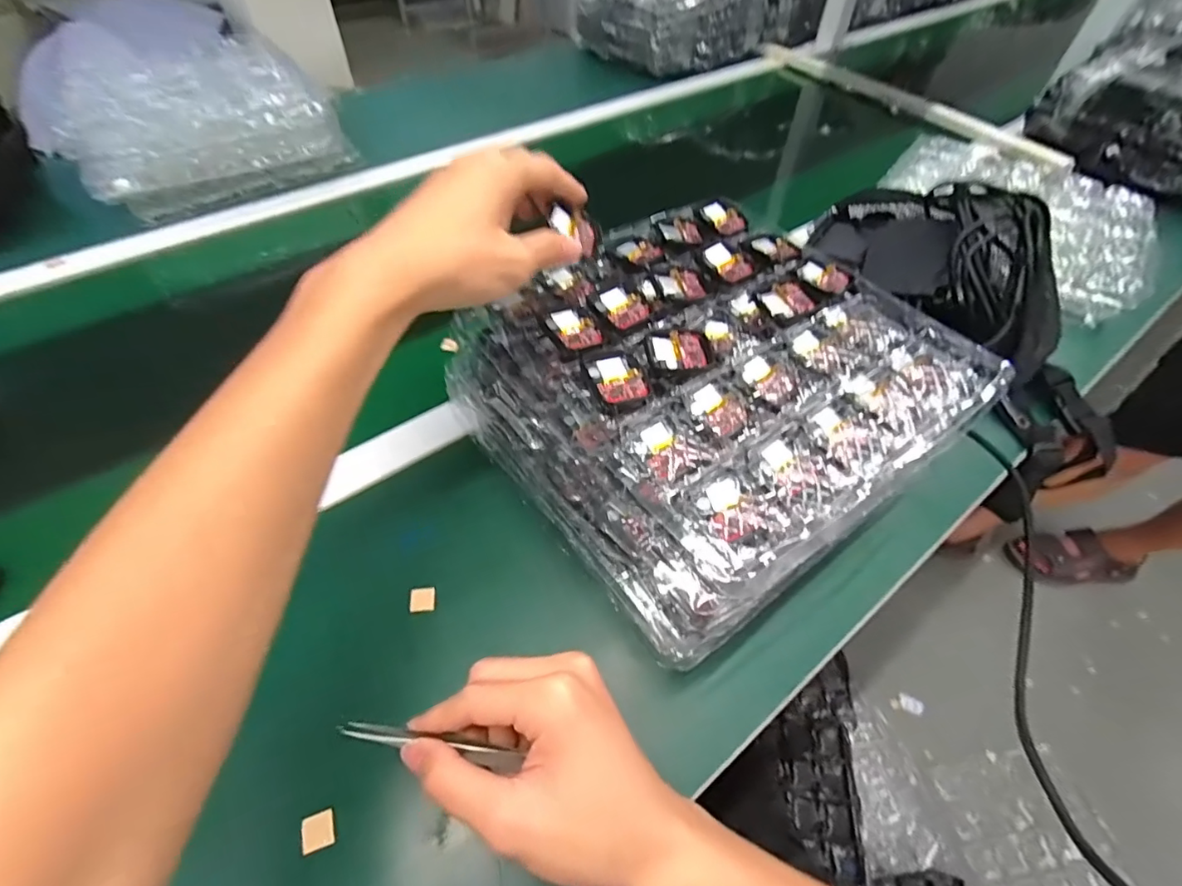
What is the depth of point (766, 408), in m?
0.355
